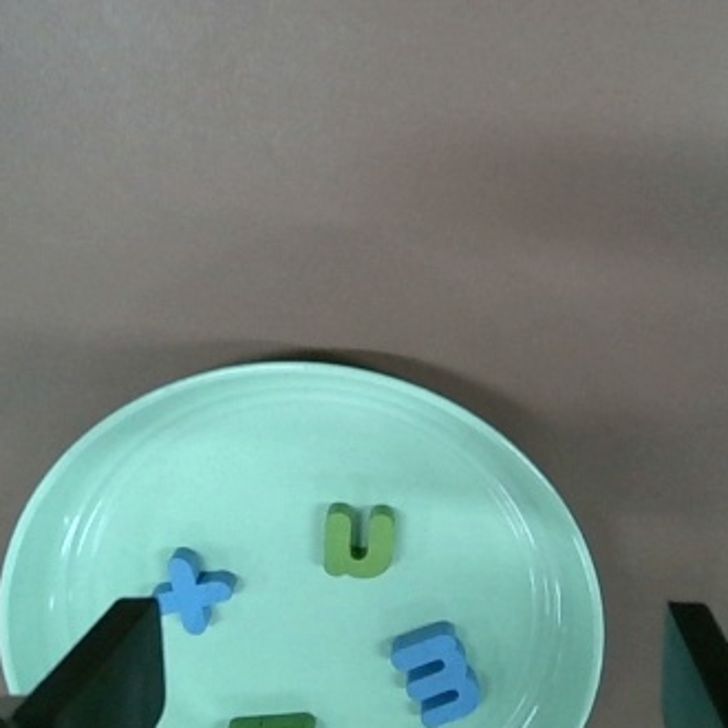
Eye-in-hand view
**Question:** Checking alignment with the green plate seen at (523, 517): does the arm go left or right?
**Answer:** Right, that's it.

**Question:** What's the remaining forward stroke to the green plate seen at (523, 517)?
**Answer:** 12.7 cm in the pointing direction.

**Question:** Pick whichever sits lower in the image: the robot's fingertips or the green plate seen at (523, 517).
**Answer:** The robot's fingertips are lower in the image.

